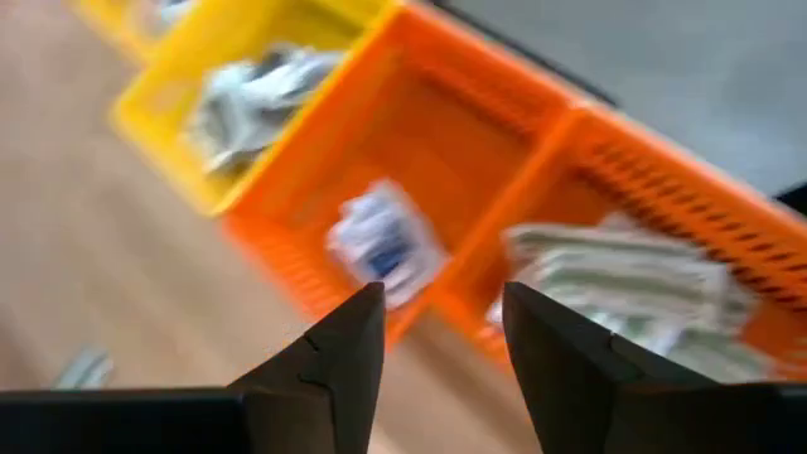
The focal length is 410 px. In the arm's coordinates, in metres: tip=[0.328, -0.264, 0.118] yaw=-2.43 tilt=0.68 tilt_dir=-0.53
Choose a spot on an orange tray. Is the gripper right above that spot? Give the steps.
Orange tray: at (433, 114)
Where the gripper would land: (479, 313)
Gap right in the picture: about -0.027 m
Gap up in the picture: about 0.126 m
Picture right, in the arm's axes = (cos(yaw), sin(yaw)) = (cos(-2.43), sin(-2.43)) = (-0.757, -0.653)
Picture up, in the arm's axes = (-sin(yaw), cos(yaw)) = (0.653, -0.757)
Move = gap right * picture right + gap up * picture up = -0.027 * (-0.757, -0.653) + 0.126 * (0.653, -0.757) = (0.103, -0.078) m
Goal = tip + move = (0.328, -0.264) + (0.103, -0.078) = (0.431, -0.342) m
Distance to move = sqrt(0.103^2 + (-0.078)^2) = 0.129 m
Lined up (within 0.02 m)? 0.129 >= 0.02, so no
